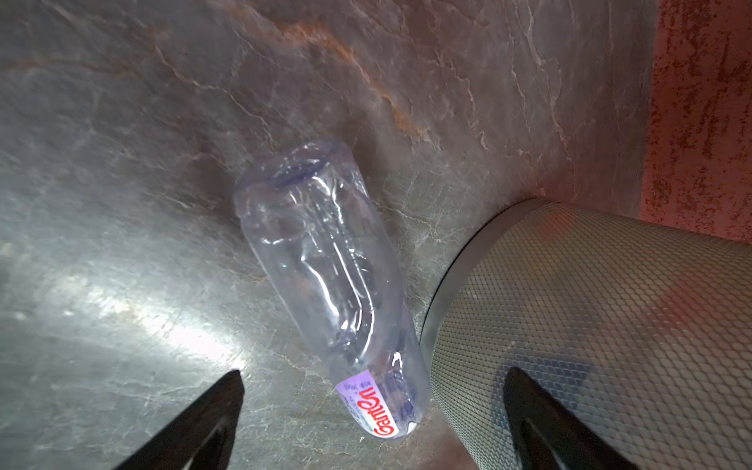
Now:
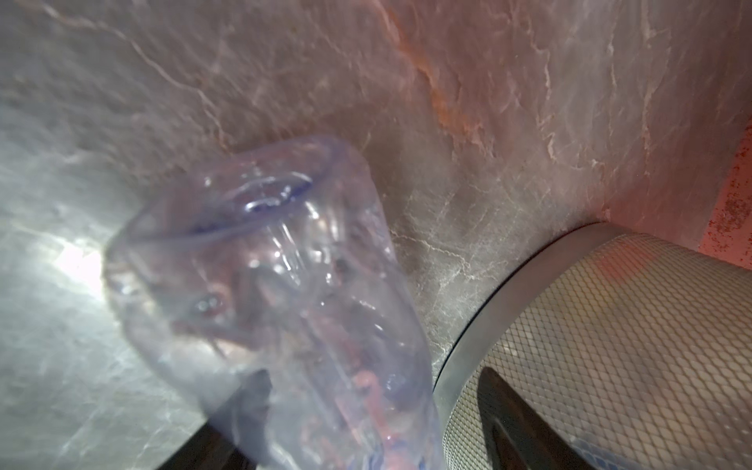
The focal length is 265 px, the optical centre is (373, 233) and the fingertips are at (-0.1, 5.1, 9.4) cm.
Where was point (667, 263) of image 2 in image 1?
[588, 222]
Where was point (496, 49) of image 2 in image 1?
[432, 80]
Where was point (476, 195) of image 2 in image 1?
[433, 177]
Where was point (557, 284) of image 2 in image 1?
[501, 241]
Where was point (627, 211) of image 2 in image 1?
[560, 189]
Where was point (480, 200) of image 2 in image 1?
[436, 180]
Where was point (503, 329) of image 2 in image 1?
[464, 278]
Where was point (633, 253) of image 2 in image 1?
[558, 216]
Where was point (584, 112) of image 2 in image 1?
[503, 116]
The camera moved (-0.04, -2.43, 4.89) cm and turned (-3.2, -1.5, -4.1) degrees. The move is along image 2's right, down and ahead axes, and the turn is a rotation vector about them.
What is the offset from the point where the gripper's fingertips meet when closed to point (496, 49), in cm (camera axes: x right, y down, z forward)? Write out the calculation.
Match in image 1: (432, 80)
Lens distortion: small
With the camera's turn undone = (432, 80) rotated by (3.2, 1.5, 4.1) degrees = (453, 64)
Disparity in x = 453 - 496 = -43 px
Pixels from centre = 453 - 373 = 80 px
Depth = (focal length · move right - pixels from centre · move ahead) / disparity = (265 · (-0.04) - 80 · 4.89) / (-43) = (-10.6 - 391.2) / (-43) = -401.8 / (-43) = 9.3 cm
Right of the camera ≈ 4.4 cm
Down from the camera ≈ -6.1 cm
Offset = (right, down, depth) - fingertips = (4.4, -6.1, 9.3) - (-0.1, 5.1, 9.4) = (4.5, -11.2, -0.1) cm
Is that point where the fingertips would close? no
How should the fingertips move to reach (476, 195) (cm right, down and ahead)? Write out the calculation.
Match in image 1: (433, 177)
Lens distortion: small
With the camera's turn undone = (433, 177) rotated by (3.2, 1.5, 4.1) degrees = (446, 166)
Disparity in x = 446 - 476 = -30 px
Pixels from centre = 446 - 373 = 73 px
Depth = (focal length · move right - pixels from centre · move ahead) / disparity = (265 · (-0.04) - 73 · 4.89) / (-30) = (-10.6 - 356.97) / (-30) = -367.57 / (-30) = 12.3 cm
Right of the camera = (x - centre x) · depth / focal length = (476 - 373) · 12.3 / 265 = 4.8 cm
Down from the camera = (y - centre y) · depth / focal length = (195 - 233) · 12.3 / 265 = -1.8 cm
Offset = (right, down, depth) - fingertips = (4.8, -1.8, 12.3) - (-0.1, 5.1, 9.4) = (4.9, -6.9, 2.9) cm
Is that point where the fingertips would close? no
